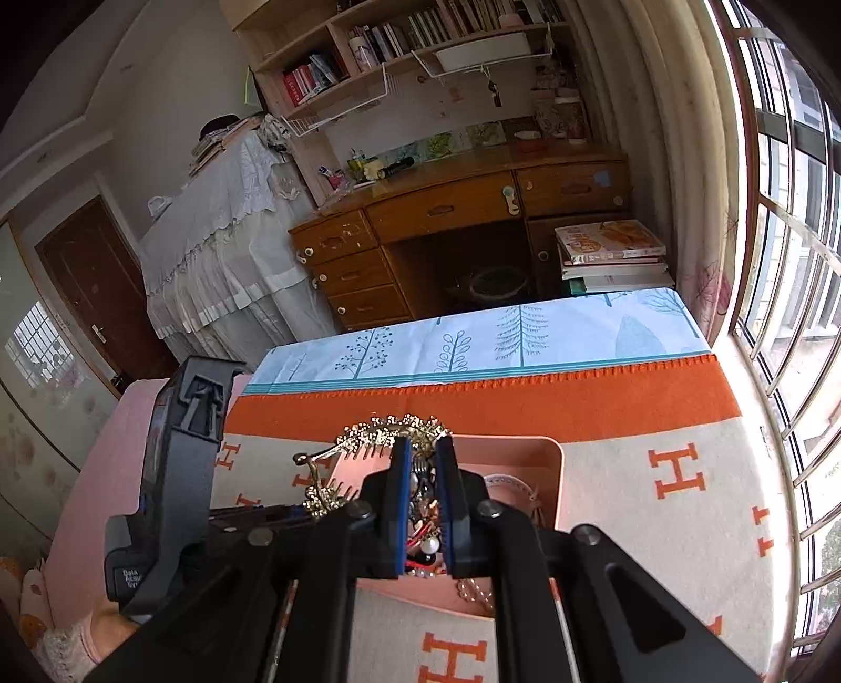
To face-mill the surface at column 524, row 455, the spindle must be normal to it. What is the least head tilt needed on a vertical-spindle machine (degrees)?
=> approximately 85 degrees
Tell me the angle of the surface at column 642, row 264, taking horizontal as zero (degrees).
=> approximately 81 degrees
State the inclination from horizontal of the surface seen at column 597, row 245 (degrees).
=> approximately 3 degrees
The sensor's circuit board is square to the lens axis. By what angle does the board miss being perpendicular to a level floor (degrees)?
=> approximately 36 degrees
